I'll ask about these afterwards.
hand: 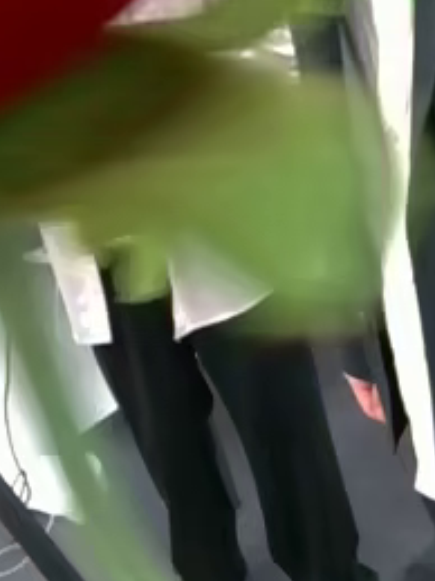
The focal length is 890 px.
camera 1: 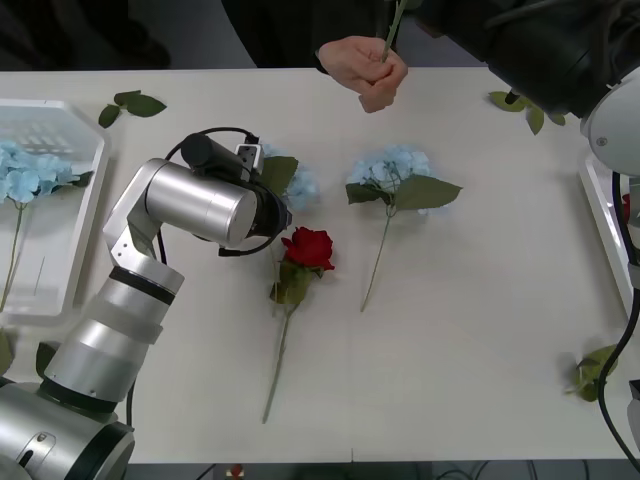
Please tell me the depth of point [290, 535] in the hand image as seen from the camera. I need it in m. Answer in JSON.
{"estimate_m": 1.69}
